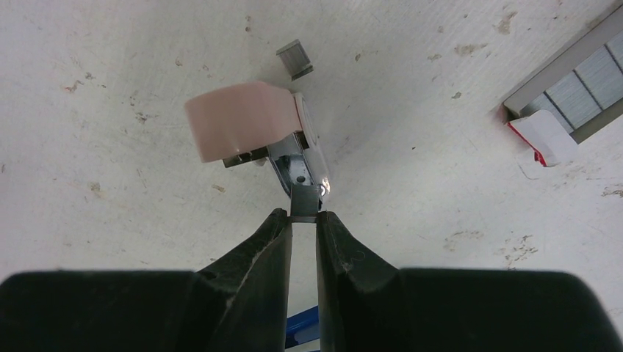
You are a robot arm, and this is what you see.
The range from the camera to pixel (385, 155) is 6 inches.
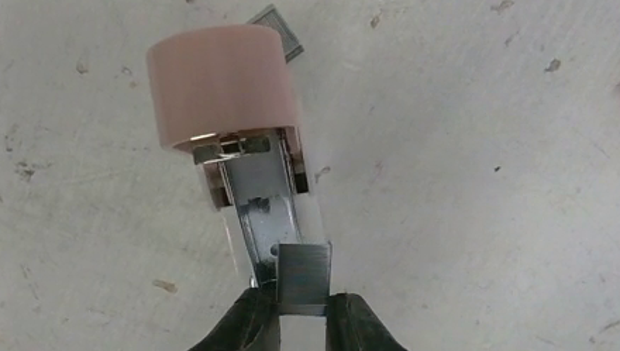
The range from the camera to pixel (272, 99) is 4 inches.
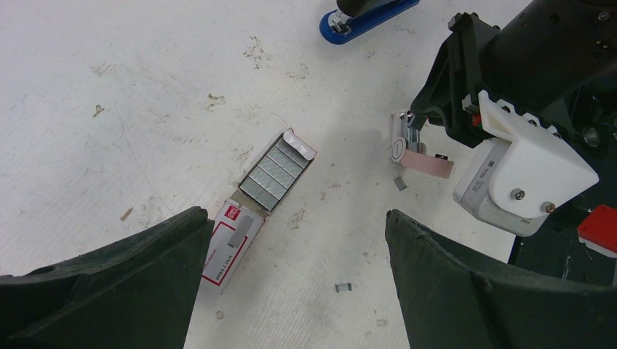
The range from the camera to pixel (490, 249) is 13 inches.
